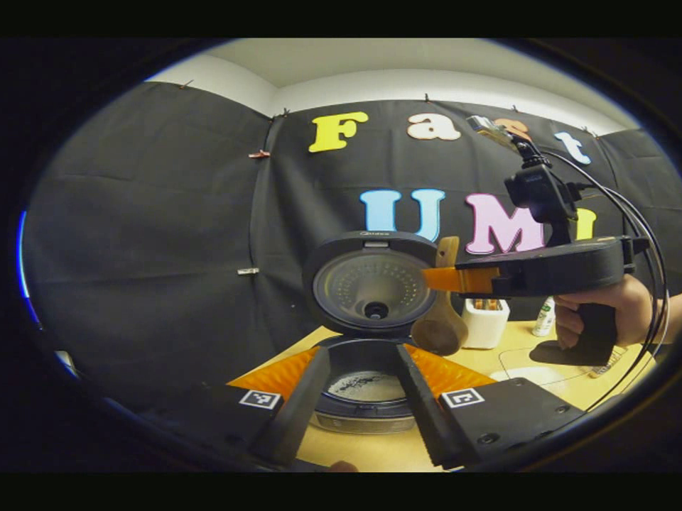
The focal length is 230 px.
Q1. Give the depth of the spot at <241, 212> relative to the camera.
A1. It's about 96 cm away.

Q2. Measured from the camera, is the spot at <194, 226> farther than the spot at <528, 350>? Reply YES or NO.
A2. YES

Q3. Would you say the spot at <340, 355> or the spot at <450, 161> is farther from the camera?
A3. The spot at <450, 161>, I'd say.

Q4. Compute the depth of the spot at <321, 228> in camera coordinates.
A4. The spot at <321, 228> sits about 92 cm away.

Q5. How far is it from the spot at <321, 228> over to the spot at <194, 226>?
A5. About 54 cm, straight-line.

